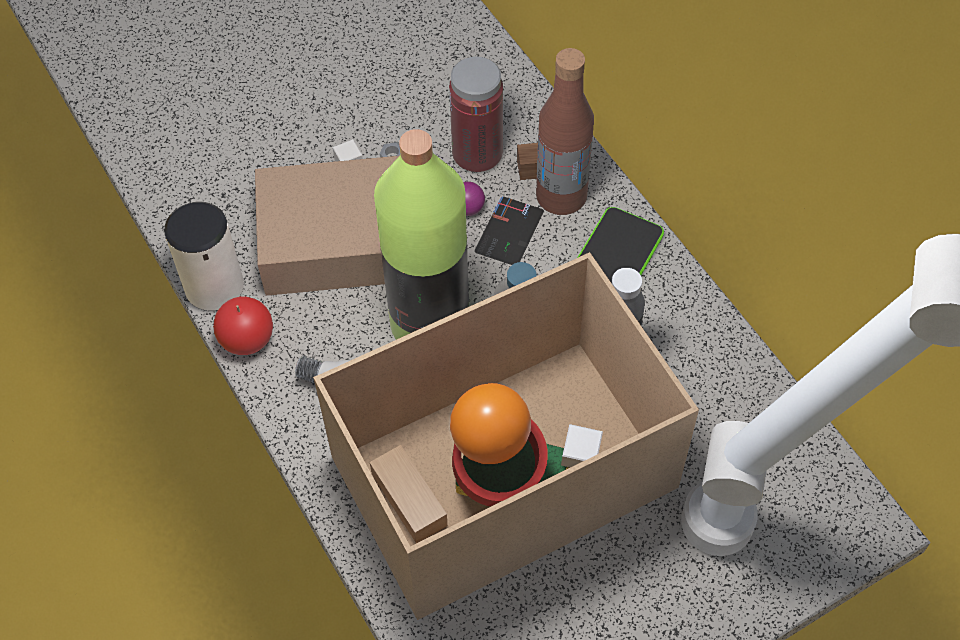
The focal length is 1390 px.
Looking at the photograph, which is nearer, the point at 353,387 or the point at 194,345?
the point at 353,387

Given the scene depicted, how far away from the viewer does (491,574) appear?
135.8cm

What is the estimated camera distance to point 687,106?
263.6 centimetres

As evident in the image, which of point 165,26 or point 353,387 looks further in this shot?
point 165,26

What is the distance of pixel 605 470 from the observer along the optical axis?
1288 millimetres

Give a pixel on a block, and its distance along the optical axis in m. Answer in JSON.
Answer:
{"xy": [408, 494], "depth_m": 1.392}

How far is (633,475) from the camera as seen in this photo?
1335 millimetres

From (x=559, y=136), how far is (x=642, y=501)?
39.8 cm

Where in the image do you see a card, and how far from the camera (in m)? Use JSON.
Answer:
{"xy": [509, 231], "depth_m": 1.599}

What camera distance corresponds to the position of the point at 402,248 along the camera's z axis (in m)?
1.348

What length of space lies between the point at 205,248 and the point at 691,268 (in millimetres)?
539

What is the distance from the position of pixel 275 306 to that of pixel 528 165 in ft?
1.100

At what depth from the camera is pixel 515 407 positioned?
4.262 feet

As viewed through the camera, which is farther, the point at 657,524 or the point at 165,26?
the point at 165,26

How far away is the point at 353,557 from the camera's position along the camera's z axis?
1392mm

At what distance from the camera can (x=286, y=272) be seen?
1521 mm

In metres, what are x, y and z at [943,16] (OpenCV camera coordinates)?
(0.917, -0.600, 2.751)

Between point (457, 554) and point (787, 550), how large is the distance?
0.349 metres

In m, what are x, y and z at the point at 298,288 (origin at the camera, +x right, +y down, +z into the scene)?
(-0.202, -0.035, 1.551)
